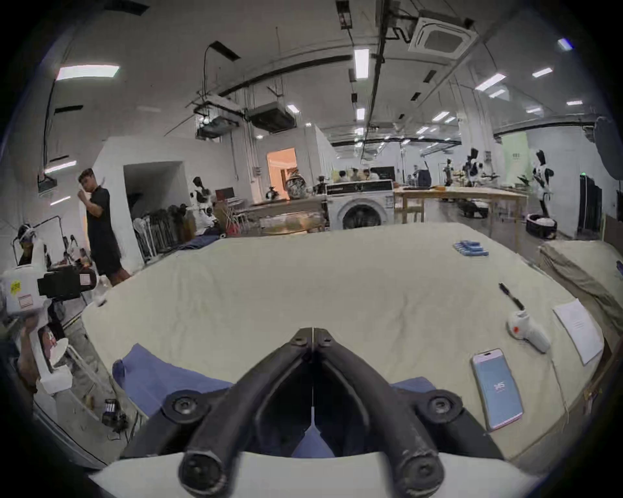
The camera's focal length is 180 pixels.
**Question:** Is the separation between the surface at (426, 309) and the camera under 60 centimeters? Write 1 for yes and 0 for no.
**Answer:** 1

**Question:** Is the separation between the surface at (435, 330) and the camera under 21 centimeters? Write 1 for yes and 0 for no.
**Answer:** 0

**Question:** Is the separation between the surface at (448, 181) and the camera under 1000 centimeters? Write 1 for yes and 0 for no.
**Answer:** 1

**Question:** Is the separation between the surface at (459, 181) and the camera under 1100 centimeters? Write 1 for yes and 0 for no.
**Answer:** 1

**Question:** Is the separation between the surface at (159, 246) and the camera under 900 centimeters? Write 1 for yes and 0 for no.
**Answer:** 1

